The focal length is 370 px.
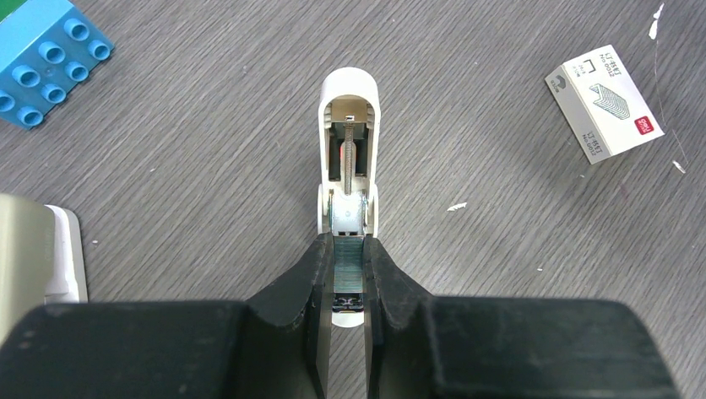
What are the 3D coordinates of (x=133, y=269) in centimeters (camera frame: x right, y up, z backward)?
(-10.7, -3.4, -17.6)

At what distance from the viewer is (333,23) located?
0.679 ft

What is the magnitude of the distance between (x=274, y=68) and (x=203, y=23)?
51 millimetres

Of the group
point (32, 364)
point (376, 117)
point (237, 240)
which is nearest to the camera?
point (32, 364)

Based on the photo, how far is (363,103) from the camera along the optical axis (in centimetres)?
12.8

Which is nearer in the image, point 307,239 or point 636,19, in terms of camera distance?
point 307,239

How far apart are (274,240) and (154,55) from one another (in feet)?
0.408

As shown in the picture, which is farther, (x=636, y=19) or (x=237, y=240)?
(x=636, y=19)

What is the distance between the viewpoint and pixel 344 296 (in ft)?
0.533

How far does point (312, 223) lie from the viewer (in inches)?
7.21

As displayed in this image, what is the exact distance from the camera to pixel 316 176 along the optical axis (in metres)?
0.188

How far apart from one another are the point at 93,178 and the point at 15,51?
63 millimetres

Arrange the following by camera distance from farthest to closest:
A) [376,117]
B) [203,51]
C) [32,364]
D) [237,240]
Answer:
[203,51] > [237,240] > [376,117] > [32,364]

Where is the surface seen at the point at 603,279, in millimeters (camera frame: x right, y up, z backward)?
(126, -40, -181)

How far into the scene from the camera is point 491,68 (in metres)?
0.204

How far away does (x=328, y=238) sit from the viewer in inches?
5.49

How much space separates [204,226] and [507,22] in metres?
0.203

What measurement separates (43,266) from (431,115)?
19.2 centimetres

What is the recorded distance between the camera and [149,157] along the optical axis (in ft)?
0.617

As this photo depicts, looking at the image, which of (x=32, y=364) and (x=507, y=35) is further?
(x=507, y=35)

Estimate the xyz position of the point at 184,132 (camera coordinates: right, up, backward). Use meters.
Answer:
(-0.089, 0.035, -0.191)

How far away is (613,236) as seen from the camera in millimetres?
186

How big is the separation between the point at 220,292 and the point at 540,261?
15.8 cm
